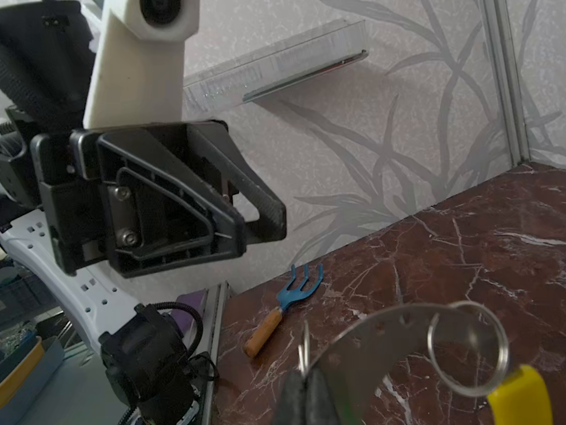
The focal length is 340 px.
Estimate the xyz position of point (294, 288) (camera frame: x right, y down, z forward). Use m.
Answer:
(0.023, 0.132, 0.644)

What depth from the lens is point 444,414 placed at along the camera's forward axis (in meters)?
0.339

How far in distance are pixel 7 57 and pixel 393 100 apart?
662 millimetres

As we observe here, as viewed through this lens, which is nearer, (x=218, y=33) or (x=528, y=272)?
(x=528, y=272)

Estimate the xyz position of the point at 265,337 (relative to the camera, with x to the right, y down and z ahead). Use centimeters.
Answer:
(-2.5, 18.0, 53.8)

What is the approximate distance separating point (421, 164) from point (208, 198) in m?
0.717

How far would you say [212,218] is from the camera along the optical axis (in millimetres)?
134

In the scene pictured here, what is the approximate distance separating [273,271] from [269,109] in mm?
344

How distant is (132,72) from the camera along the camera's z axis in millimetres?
164

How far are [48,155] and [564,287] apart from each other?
52.4cm

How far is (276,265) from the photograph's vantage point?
2.602ft

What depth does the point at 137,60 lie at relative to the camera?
0.162 meters

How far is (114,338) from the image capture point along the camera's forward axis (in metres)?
0.412

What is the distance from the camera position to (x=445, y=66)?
0.694m

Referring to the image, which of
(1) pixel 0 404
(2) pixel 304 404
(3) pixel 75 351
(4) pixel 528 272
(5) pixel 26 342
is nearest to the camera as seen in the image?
(2) pixel 304 404

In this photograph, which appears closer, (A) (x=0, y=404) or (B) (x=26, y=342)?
(A) (x=0, y=404)

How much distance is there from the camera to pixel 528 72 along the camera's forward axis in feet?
2.125

